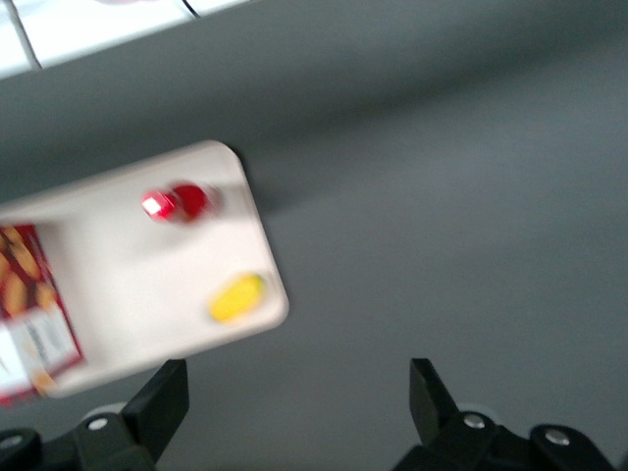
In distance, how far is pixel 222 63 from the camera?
1.674ft

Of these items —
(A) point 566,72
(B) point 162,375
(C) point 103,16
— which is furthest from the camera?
(A) point 566,72

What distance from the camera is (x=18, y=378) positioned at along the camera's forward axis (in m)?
0.436

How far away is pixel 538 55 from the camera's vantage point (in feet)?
1.768

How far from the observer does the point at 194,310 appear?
53.7 cm

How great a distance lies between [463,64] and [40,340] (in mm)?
676

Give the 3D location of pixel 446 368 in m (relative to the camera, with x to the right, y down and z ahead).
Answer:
(0.196, 0.202, 0.575)

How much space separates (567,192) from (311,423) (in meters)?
0.518

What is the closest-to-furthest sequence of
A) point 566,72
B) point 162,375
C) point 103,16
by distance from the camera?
point 162,375 < point 103,16 < point 566,72

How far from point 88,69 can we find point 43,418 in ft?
1.624

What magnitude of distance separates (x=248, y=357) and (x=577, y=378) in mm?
515

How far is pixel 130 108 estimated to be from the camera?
507 mm

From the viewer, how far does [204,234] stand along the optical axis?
52.8 centimetres

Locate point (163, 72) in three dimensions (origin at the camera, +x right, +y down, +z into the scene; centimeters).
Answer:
(-20.9, -22.1, 50.6)

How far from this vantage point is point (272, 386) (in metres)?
0.558

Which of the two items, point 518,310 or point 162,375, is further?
point 518,310

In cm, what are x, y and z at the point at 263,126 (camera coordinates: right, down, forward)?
(-7.6, -15.2, 52.2)

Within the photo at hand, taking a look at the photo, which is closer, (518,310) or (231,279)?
(231,279)

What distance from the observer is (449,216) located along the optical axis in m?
0.552

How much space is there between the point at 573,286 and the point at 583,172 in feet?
0.569

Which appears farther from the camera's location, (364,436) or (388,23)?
(364,436)

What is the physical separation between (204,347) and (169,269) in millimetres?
124

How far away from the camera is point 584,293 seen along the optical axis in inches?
22.80
